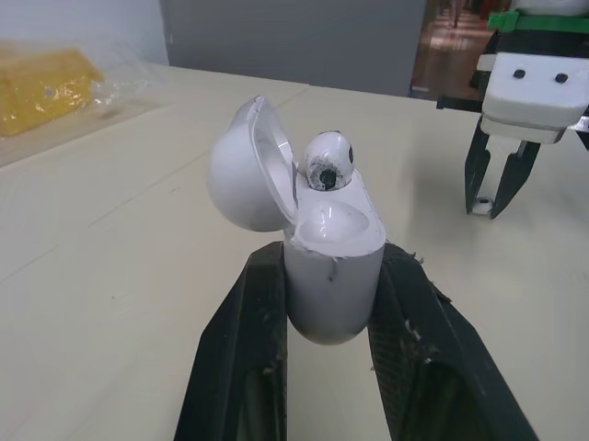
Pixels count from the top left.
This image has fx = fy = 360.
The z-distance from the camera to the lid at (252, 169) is 68 millimeters.
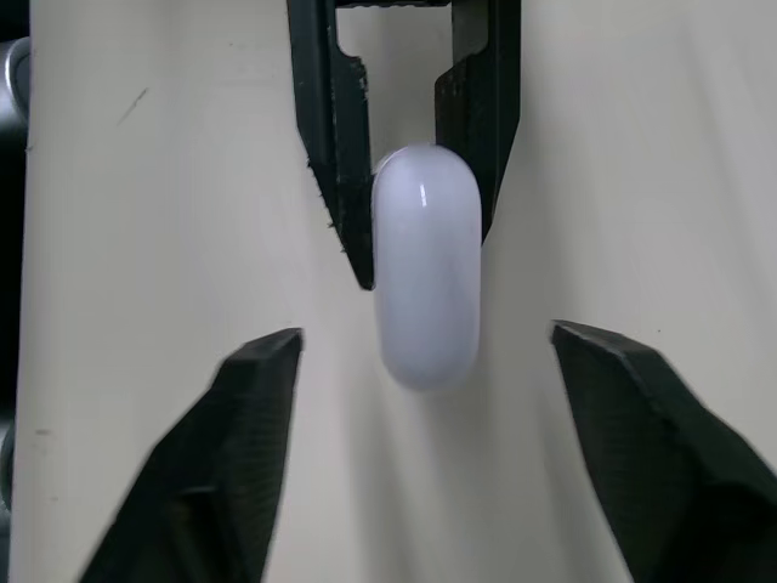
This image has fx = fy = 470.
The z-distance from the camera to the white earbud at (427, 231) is 86 millimeters.
